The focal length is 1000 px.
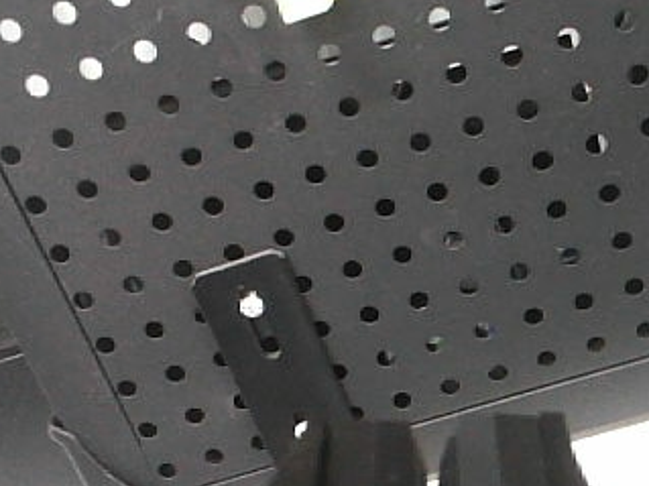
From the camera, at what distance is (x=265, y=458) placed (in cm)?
32.4

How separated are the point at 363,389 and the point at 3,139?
0.415 feet

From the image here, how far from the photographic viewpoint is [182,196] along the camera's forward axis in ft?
0.954

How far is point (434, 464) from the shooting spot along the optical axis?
32.0 centimetres

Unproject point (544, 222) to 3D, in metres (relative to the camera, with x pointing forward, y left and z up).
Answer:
(0.283, -0.063, 0.006)

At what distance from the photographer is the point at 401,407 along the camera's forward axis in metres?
0.316

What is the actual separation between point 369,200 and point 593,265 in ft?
0.225

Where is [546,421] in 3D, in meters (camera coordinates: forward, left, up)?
(0.103, -0.023, -0.019)

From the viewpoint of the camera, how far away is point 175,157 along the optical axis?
0.286 m

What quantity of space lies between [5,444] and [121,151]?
13.5 centimetres

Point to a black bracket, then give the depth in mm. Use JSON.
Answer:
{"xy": [269, 338], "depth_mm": 308}

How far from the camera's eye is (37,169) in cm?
29.2

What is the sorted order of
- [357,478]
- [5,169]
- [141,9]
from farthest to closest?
1. [5,169]
2. [141,9]
3. [357,478]

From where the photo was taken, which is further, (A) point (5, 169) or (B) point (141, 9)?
(A) point (5, 169)

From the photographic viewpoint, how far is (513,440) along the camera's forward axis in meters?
0.099

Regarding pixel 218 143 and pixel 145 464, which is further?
pixel 145 464

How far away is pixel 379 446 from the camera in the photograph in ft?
0.340
